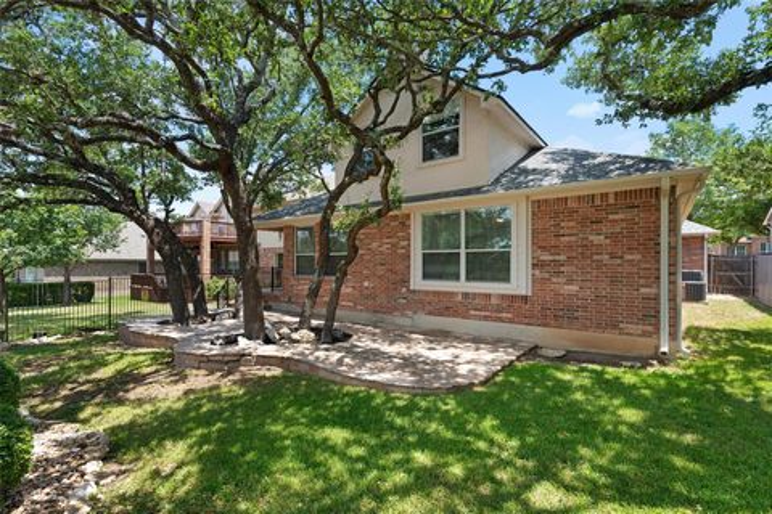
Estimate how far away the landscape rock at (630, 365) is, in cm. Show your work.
Edges: (619, 364), (642, 364)
Actual size: about 37.2 cm
Apparent size = 642 - 619 = 23 px
Focal length: about 400 px
Depth = focal length * actual size / apparent size = 400 * 37.2 / 23 = 647.0 cm
